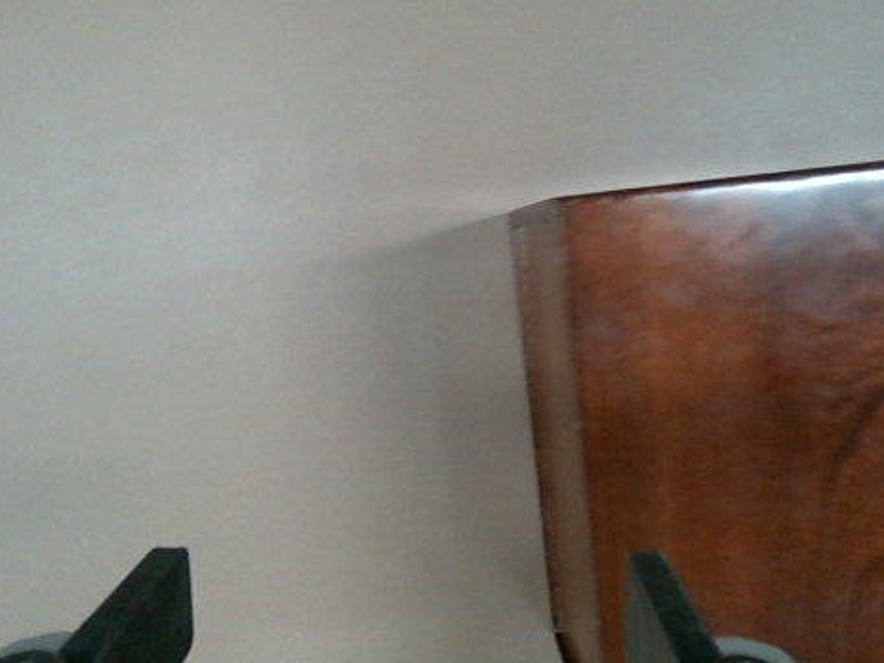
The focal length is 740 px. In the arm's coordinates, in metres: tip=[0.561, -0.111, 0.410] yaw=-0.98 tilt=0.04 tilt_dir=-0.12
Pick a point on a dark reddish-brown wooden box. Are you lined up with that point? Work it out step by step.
Dark reddish-brown wooden box: at (810, 437)
Spot straight below the gripper: (427, 361)
Gap right in the image ≈ 0.197 m
Gap up in the image ≈ -0.018 m
Image right, in the arm's axes = (cos(yaw), sin(yaw)) = (cos(-0.98), sin(-0.98)) = (0.557, -0.830)
Image up, in the arm's axes = (-sin(yaw), cos(yaw)) = (0.830, 0.557)
Move = gap right × image right + gap up × image up = 0.197 × (0.557, -0.830) + (-0.018) × (0.830, 0.557) = (0.095, -0.174) m
New position = tip + move = (0.561, -0.111) + (0.095, -0.174) = (0.656, -0.285) m
Length of the move = √(0.095² + (-0.174)²) = 0.198 m
Lined up (within 0.02 m)? 0.198 ≥ 0.02, so no
